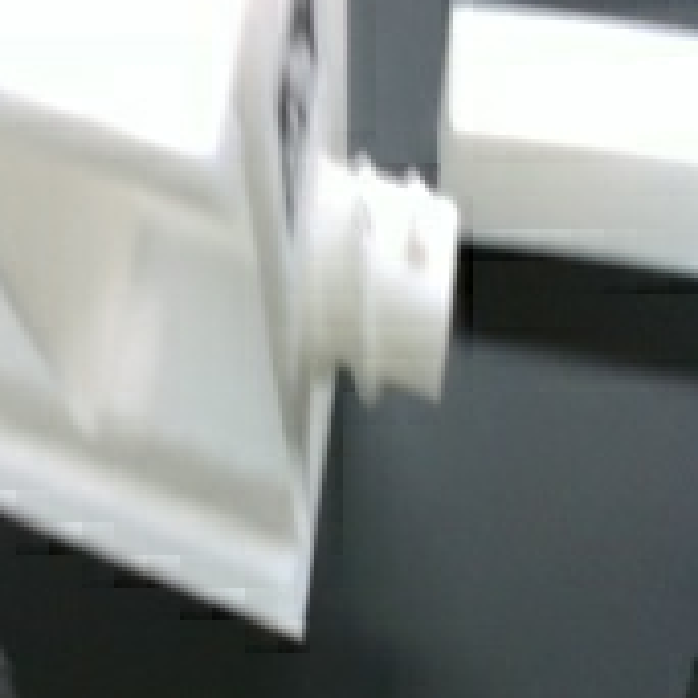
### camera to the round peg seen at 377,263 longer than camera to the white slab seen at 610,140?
No.

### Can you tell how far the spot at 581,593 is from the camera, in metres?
Its depth is about 0.169 m.

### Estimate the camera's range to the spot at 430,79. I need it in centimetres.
About 21.1 cm.

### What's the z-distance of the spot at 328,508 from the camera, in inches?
Around 6.9 in.

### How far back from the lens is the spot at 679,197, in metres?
Estimated at 0.175 m.

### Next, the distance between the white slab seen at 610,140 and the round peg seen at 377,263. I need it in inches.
Somewhere around 3.3 in.

